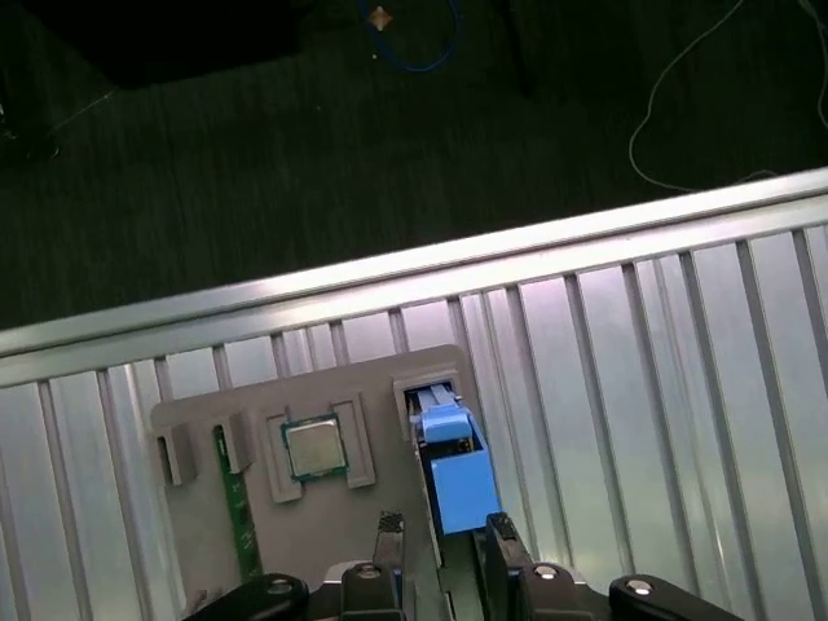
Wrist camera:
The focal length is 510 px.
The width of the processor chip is 3.3 centimeters.
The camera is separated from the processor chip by 31.4 centimeters.
